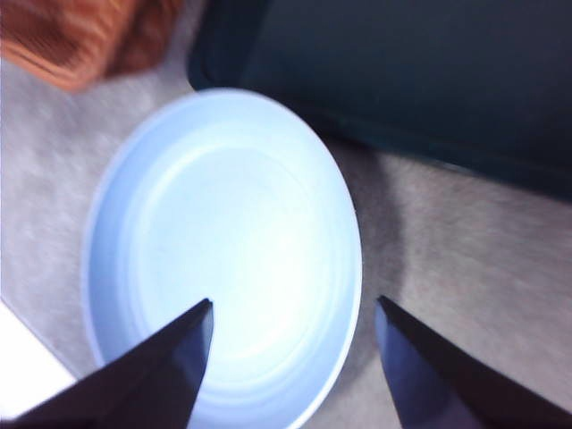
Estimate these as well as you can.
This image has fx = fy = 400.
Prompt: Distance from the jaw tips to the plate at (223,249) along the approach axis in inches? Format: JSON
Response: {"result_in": 4.6}

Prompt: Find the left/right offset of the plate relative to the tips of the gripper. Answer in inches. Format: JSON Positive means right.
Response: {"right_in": -1.7}

